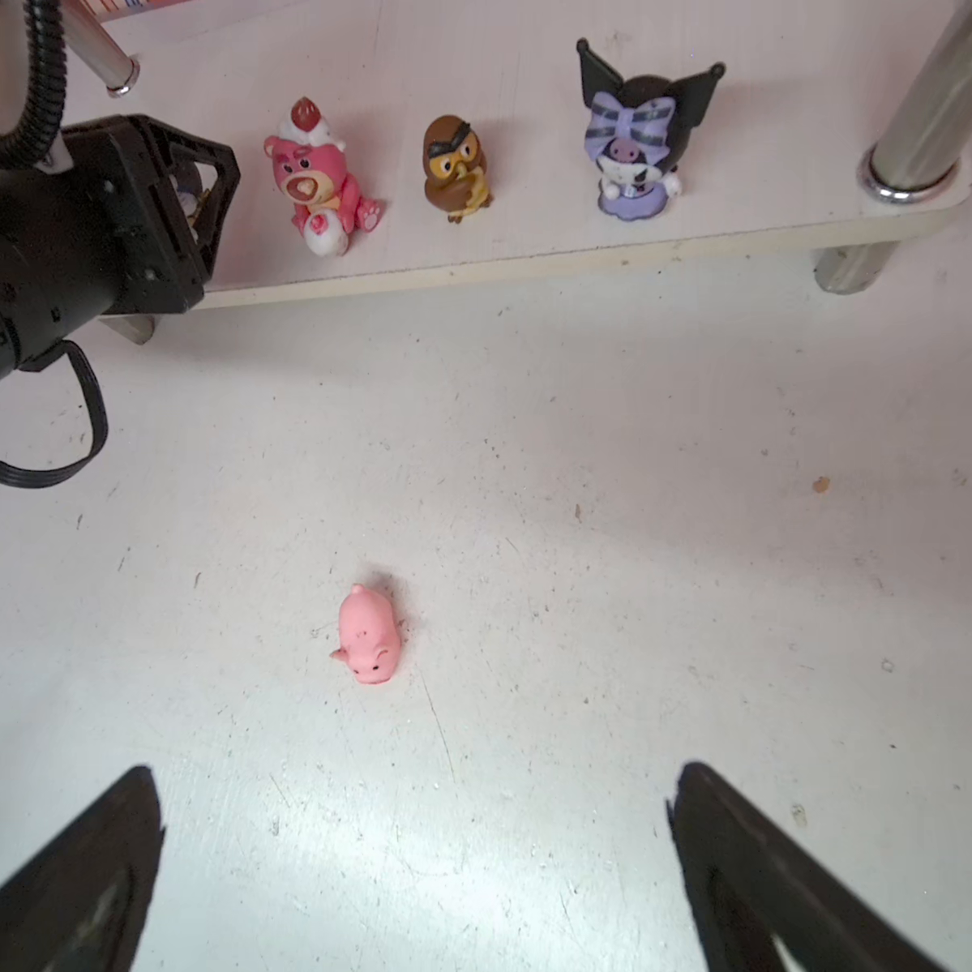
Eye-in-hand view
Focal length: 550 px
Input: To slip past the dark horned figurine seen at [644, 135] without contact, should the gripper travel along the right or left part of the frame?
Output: left
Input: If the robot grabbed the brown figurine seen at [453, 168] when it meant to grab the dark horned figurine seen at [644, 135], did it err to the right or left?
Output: left
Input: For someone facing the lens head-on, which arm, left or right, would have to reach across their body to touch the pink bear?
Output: left
